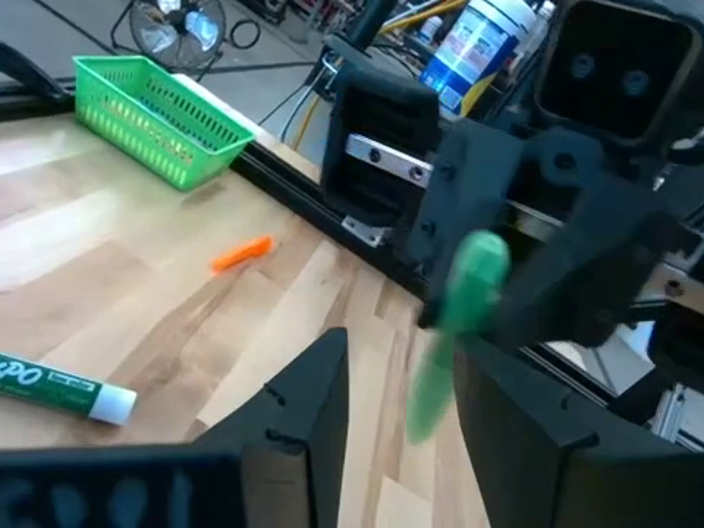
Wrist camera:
Q1. what depth is the spot at pixel (346, 46) at
I need it in centimeters. Use a full sentence.
A1. Along the camera's viewing axis, the spot at pixel (346, 46) is 85.0 cm out.

Q2. Compute the norm of the vector from the spot at pixel (184, 255) to the spot at pixel (182, 38). I need it in centimeters. Use a full sentence.
A2. As the crow flies, the spot at pixel (184, 255) to the spot at pixel (182, 38) is 290.3 cm.

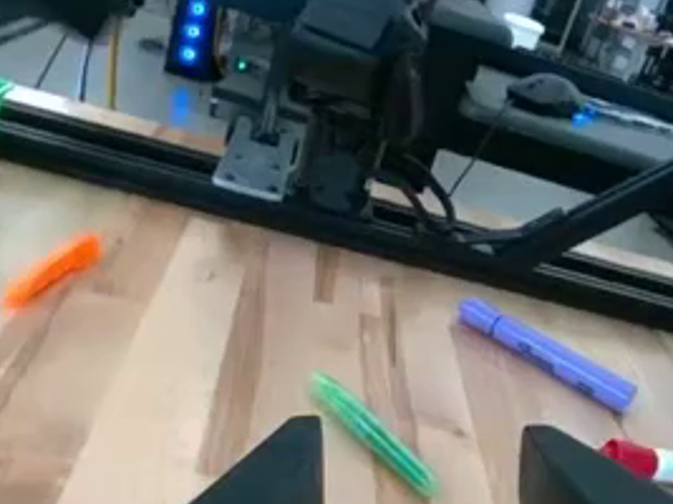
Q3. what depth is the spot at pixel (616, 99) at
I need it in centimeters. Use a full sentence.
A3. Along the camera's viewing axis, the spot at pixel (616, 99) is 111.5 cm out.

Q4. Compute the norm of the vector from the spot at pixel (616, 99) to the spot at pixel (507, 127). I need it in centimeters. Use a full sentence.
A4. As the crow flies, the spot at pixel (616, 99) to the spot at pixel (507, 127) is 29.9 cm.

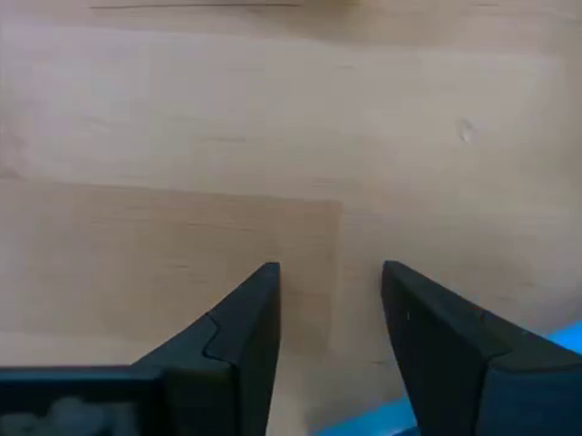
Q5. what depth is the spot at pixel (531, 348) at
I need it in centimeters. Use a full sentence.
A5. Along the camera's viewing axis, the spot at pixel (531, 348) is 6.2 cm out.

Q6. Compute the norm of the vector from the spot at pixel (190, 338) to the spot at pixel (403, 285). I need it in centimeters. Use a full sentence.
A6. As the crow flies, the spot at pixel (190, 338) to the spot at pixel (403, 285) is 4.9 cm.

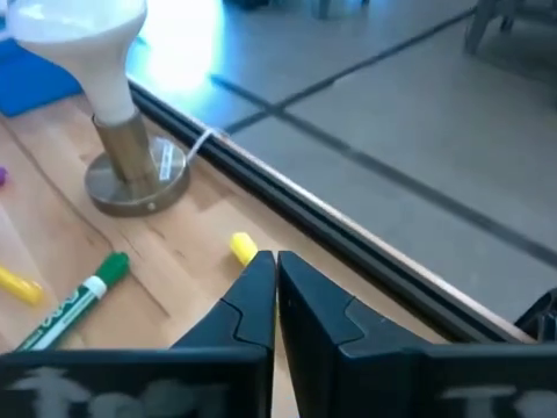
Q7. what depth is the spot at pixel (407, 161) at
I need it in centimeters. Use a full sentence.
A7. Along the camera's viewing axis, the spot at pixel (407, 161) is 181.3 cm out.

Q8. Compute the norm of the vector from the spot at pixel (228, 109) to the spot at pixel (376, 76). I need it in centimeters. Use a full sentence.
A8. As the crow flies, the spot at pixel (228, 109) to the spot at pixel (376, 76) is 99.4 cm.

